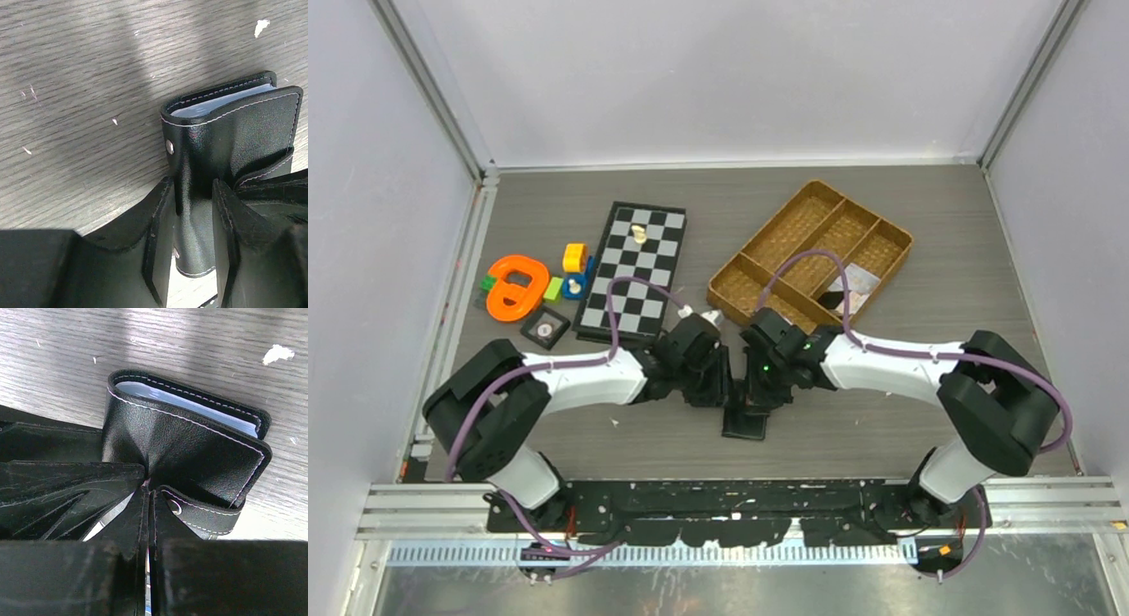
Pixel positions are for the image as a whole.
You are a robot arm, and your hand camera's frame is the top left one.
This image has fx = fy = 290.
- How far forward, along the gripper's axis, is the card holder located at (241, 125) from the tips of the jaws?
- 0.013 m
- Relative to the gripper, is the card holder located at (241, 125) on the left? Answer yes or no.
- No
